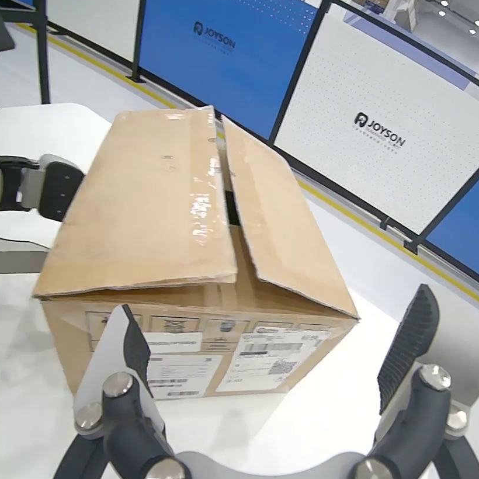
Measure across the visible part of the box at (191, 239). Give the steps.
True span: about 34.6 cm
Edges: (183, 110), (201, 395)
Span in the image = sqrt((201 - 183)^2 + (395 - 110)^2) = 286 px
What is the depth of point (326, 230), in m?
1.928
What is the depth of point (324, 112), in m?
2.132
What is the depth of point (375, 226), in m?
2.283
